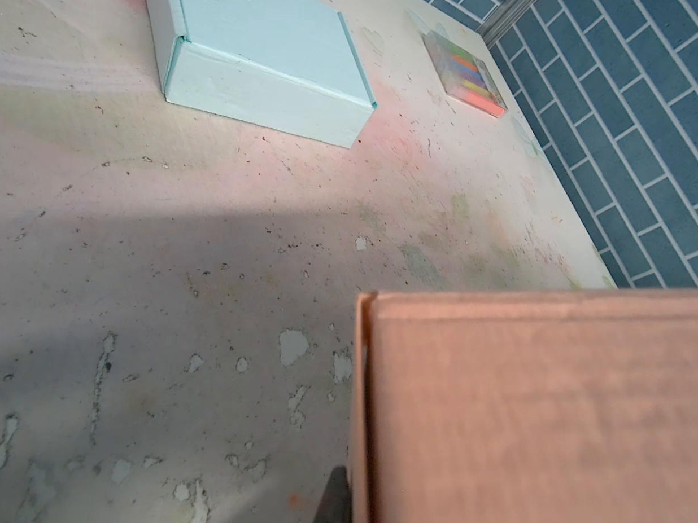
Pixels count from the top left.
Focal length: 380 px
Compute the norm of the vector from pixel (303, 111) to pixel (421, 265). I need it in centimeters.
around 15.2 cm
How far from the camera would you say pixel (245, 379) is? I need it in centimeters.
around 19.9 cm
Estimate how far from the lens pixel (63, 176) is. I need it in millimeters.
around 190 mm
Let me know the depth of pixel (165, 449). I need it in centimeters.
around 16.7 cm
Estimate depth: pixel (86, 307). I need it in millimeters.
around 173 mm
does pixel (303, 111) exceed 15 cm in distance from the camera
yes
